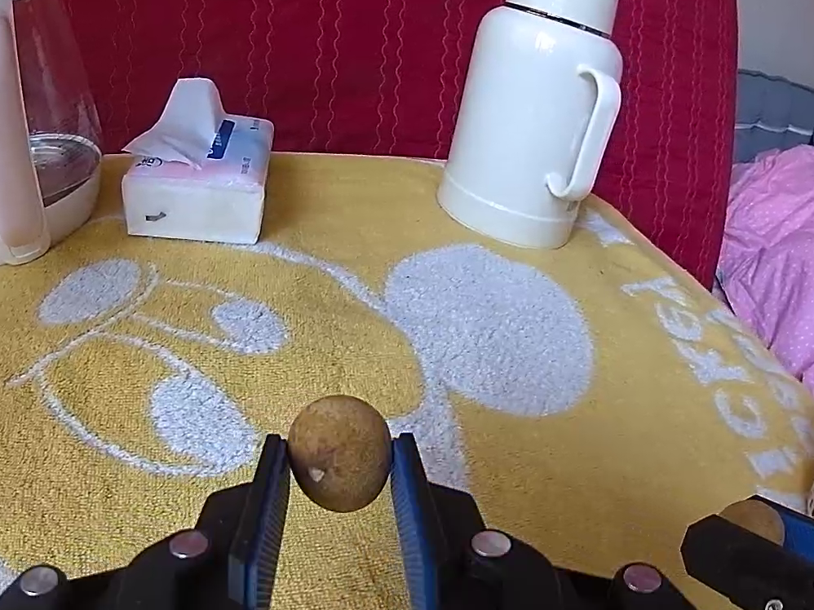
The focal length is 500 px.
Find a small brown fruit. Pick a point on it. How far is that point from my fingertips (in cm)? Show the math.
Where the fingertips would meet: pixel (338, 451), depth ≈ 13.1 cm
Small brown fruit: pixel (341, 448), depth ≈ 10.9 cm
Ahead = object depth − fingertip depth = 10.9 − 13.1 = -2.2 cm
Right of the fingertips ≈ 0.1 cm
Down from the fingertips ≈ -0.6 cm
Straight-line distance = √(ahead² + right² + down²) = √((-2.2)² + 0.1² + (-0.6)²) = 2.3 cm
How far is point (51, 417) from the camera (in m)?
0.189
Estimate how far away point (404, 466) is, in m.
0.106
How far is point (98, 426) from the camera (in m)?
0.193
